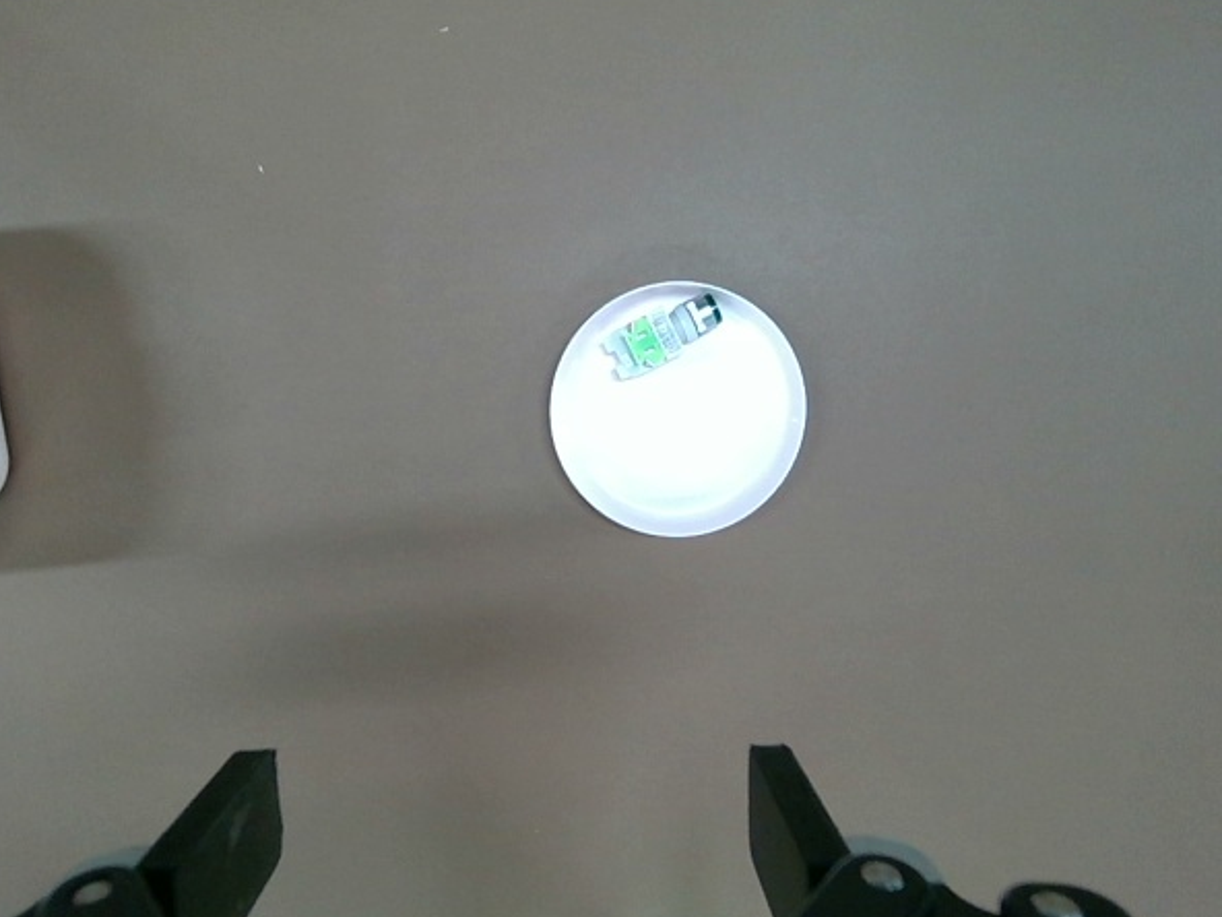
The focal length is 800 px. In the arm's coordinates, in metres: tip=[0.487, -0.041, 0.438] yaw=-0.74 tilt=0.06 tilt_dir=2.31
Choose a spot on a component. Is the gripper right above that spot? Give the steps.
Component: at (649, 343)
Where the gripper would land: (582, 488)
Error right in the image ~ 0.049 m
Error up in the image ~ 0.103 m
Image right, in the arm's axes = (cos(yaw), sin(yaw)) = (cos(-0.74), sin(-0.74)) = (0.738, -0.674)
Image up, in the arm's axes = (-sin(yaw), cos(yaw)) = (0.674, 0.738)
Move = error right * image right + error up * image up = 0.049 * (0.738, -0.674) + 0.103 * (0.674, 0.738) = (0.106, 0.043) m
Goal = tip + move = (0.487, -0.041) + (0.106, 0.043) = (0.593, 0.002) m
Length of the move = sqrt(0.106**2 + 0.043**2) = 0.114 m
Lined up (within 0.02 m)? 0.114 >= 0.02, so no
